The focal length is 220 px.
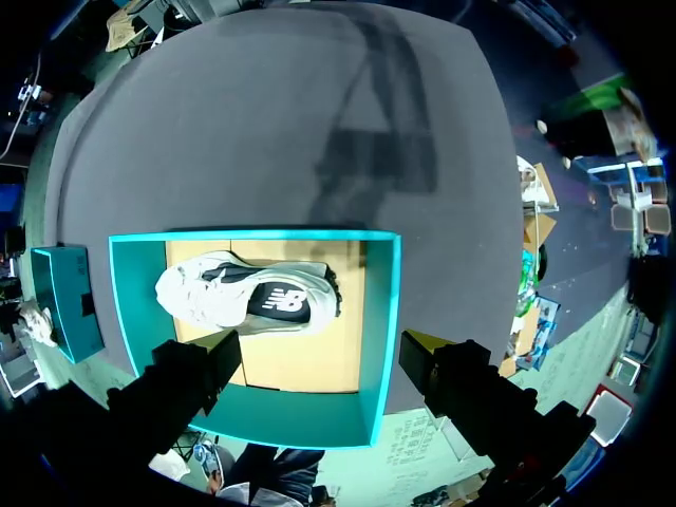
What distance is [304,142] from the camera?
1.067 feet

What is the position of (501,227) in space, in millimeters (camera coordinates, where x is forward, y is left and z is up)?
(345, -338, 50)

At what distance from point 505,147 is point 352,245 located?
40.7cm

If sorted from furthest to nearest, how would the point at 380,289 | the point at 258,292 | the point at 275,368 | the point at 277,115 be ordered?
the point at 275,368
the point at 277,115
the point at 258,292
the point at 380,289

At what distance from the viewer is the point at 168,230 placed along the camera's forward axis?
333mm

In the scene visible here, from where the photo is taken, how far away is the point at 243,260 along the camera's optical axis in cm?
33.4

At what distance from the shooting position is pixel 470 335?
0.362 metres

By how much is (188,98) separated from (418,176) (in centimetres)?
47.9

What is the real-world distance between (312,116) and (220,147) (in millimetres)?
166

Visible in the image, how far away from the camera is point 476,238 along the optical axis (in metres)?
0.345

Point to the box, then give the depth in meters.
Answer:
(386, 318), 0.226 meters

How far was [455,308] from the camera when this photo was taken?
355mm

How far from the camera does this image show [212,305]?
238mm

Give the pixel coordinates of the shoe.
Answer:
(248, 295)

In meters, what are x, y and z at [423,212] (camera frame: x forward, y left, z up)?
(0.339, -0.151, 0.065)

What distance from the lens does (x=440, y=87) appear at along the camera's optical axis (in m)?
0.316

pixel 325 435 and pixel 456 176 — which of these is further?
pixel 456 176

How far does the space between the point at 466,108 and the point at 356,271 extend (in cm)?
40.2

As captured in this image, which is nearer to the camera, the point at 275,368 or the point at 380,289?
the point at 380,289
